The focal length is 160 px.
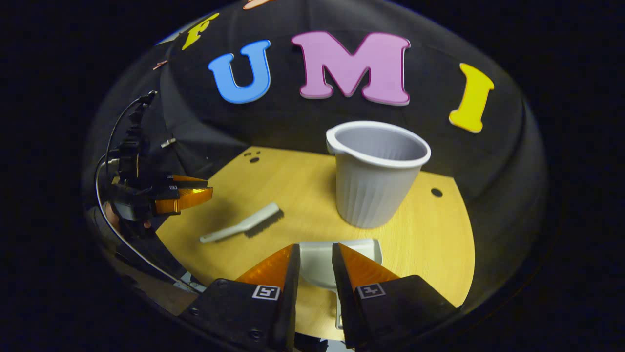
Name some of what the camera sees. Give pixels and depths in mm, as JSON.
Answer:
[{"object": "desktop", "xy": [430, 235], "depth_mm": 328}, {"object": "ribbed grey garbage bin", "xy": [373, 181], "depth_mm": 276}, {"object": "dustpan", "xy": [320, 266], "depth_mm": 303}]

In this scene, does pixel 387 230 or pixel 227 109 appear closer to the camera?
pixel 387 230

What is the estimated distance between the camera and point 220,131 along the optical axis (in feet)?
2.389

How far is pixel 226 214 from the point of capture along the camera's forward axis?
463 mm

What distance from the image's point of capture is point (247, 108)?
586mm

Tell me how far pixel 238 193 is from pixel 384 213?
1.641 feet

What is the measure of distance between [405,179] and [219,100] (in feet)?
2.695

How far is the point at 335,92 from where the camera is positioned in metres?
0.434

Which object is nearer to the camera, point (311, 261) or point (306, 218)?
point (311, 261)

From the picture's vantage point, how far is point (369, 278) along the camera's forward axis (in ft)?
0.254

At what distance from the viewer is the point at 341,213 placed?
426 mm

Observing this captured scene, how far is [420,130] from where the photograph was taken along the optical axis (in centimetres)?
42.1

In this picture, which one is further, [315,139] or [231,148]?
[231,148]

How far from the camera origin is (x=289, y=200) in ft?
1.640

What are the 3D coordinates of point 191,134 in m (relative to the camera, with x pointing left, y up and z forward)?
(0.715, 0.299, 0.668)

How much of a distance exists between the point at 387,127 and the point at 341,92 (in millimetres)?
209

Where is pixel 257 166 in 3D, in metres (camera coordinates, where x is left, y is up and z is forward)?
(0.259, 0.067, 0.683)

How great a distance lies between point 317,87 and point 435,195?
1.949 ft
